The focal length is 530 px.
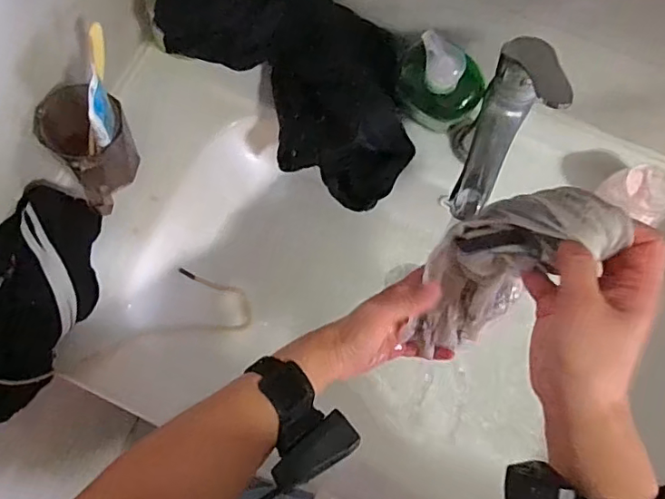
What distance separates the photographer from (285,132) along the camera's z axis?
56.5 cm

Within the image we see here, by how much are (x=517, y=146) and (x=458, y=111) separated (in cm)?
13.1

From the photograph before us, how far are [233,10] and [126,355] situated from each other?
1.201 feet

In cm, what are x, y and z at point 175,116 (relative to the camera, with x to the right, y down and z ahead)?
(-18.0, -15.2, 59.8)

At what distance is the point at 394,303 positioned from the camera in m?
0.438

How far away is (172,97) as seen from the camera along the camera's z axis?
1.952 feet

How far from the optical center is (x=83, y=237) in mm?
501

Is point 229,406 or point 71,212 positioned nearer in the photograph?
point 229,406

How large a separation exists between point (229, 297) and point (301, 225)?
12.9 cm

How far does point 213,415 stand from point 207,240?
28.8 centimetres

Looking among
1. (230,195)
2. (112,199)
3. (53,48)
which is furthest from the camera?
(230,195)

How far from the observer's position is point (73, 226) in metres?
0.496

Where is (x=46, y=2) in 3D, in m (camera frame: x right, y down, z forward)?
(-0.244, -0.211, 0.439)

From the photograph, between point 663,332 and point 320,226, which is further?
point 320,226

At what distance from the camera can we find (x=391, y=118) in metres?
0.546

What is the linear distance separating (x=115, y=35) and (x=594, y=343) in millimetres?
540

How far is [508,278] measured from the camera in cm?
43.3

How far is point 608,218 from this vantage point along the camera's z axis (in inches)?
13.80

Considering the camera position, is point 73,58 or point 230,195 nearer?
point 73,58

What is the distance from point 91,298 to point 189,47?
0.273m

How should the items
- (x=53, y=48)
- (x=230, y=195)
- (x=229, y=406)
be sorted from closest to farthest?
(x=229, y=406) < (x=53, y=48) < (x=230, y=195)

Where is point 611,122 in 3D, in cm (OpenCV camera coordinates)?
(29.5, -13.5, 58.8)

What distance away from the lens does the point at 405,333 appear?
480 mm
